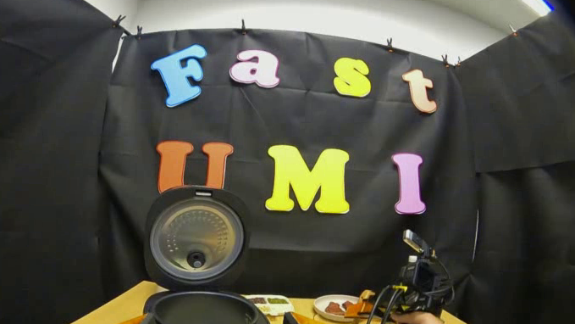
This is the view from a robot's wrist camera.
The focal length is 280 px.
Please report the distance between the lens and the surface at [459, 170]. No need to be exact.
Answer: 116 centimetres or so.
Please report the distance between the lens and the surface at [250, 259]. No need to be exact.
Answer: 97 centimetres or so.
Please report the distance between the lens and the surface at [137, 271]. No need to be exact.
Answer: 89 centimetres or so.
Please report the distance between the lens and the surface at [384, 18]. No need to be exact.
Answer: 151 centimetres or so.
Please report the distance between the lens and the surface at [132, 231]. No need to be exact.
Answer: 92 centimetres or so.
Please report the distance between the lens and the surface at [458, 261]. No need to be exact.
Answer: 104 centimetres or so.
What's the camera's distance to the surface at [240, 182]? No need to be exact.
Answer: The surface at [240, 182] sits about 105 centimetres away.
